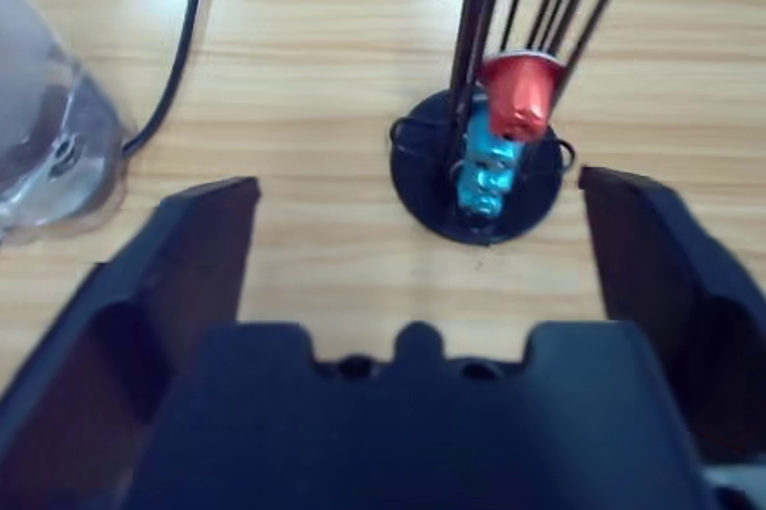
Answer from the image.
If the left and right halves of the photo were swapped, would the red capsule @ [521, 93] end up in the right half? no
If you counted objects on each side of the photo's vertical midline, which side's count, left or right, would include the red capsule @ [521, 93]? right
